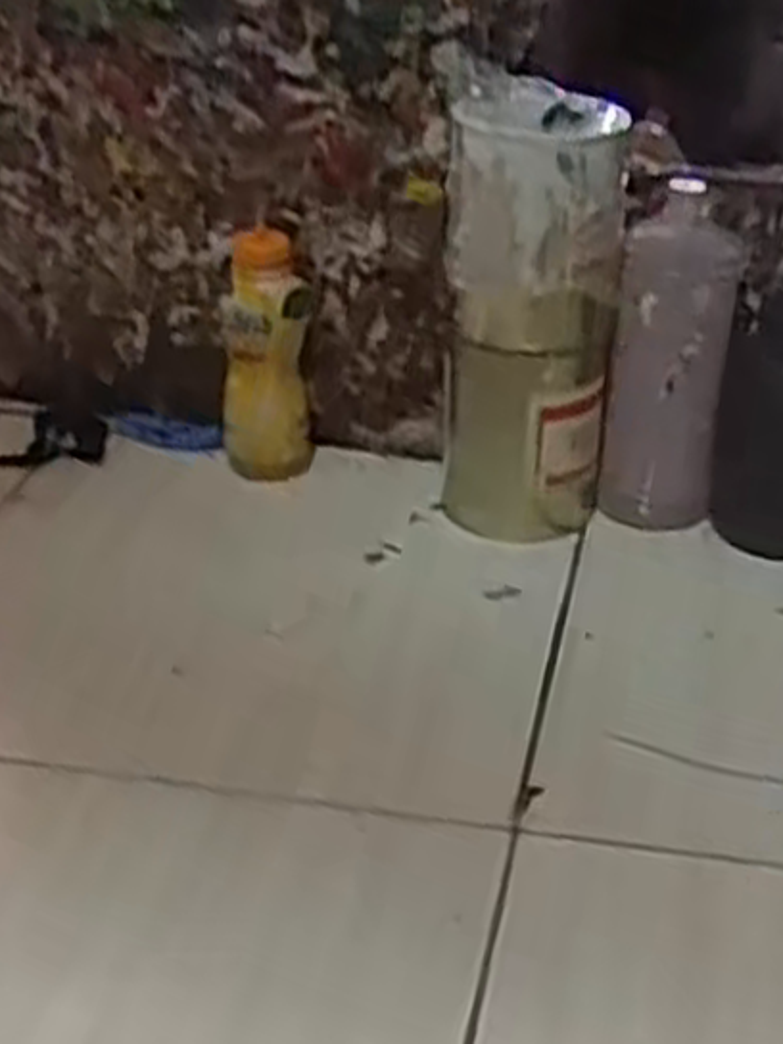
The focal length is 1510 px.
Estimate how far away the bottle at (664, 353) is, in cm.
104.3
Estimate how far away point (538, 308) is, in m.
0.96
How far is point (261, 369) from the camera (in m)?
1.05
